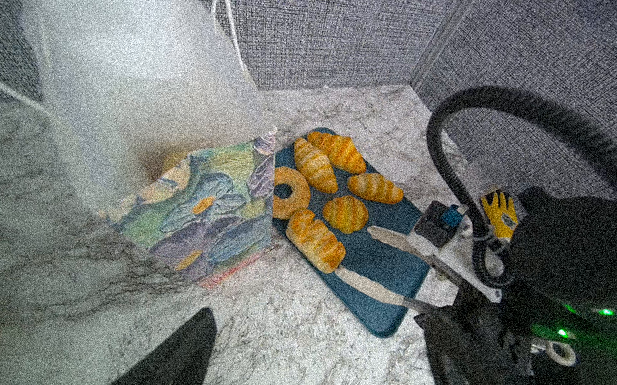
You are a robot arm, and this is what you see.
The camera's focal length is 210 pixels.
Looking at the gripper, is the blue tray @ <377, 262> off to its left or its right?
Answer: I'm going with right.
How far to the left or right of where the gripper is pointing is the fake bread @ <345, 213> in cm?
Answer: 6 cm to the right to line up with the fake bread @ <345, 213>.
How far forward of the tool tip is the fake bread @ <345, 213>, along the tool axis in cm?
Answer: 28 cm.
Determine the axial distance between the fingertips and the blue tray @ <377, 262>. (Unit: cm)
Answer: Still 25 cm.
